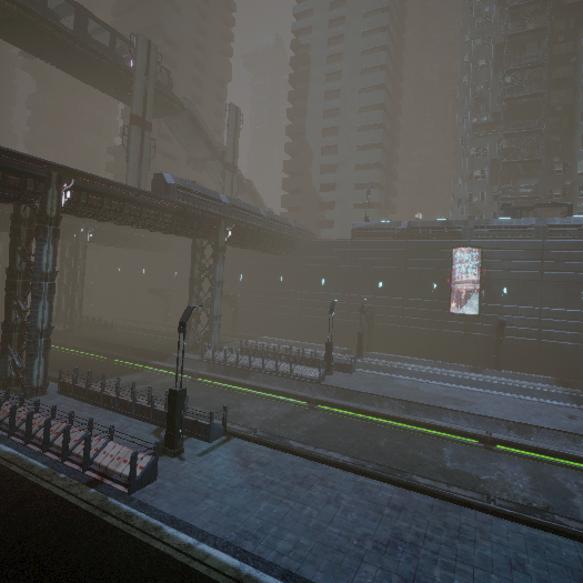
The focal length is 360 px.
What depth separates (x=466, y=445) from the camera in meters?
18.4

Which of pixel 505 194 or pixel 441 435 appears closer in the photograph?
pixel 441 435

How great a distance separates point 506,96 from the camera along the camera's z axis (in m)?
41.2

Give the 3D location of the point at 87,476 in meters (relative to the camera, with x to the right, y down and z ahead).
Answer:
(-6.69, 6.07, 12.45)

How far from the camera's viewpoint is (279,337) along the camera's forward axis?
43.7m

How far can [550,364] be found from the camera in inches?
1189

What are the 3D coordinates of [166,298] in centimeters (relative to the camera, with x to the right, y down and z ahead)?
(-1760, 76, 5152)

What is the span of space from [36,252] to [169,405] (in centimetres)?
1190

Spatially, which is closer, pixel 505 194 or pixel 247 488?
pixel 247 488

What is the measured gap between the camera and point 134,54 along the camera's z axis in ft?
112

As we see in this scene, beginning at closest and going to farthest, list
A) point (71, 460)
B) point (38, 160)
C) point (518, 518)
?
1. point (518, 518)
2. point (71, 460)
3. point (38, 160)

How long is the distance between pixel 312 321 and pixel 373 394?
18.8 metres

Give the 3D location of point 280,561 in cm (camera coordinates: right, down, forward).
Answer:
(-23, 654, 904)

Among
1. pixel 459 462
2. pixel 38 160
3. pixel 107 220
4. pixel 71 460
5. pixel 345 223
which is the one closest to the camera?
pixel 71 460

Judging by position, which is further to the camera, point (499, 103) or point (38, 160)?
point (499, 103)

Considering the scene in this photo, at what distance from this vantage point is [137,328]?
46095 mm

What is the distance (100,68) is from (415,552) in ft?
141

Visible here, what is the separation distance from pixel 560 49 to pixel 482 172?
1676 cm

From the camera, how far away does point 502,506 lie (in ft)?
39.6

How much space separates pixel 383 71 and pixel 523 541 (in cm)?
5822

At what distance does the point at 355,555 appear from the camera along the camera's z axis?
30.4ft

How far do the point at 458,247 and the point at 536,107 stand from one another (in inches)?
967

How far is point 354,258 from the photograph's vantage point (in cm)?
3875
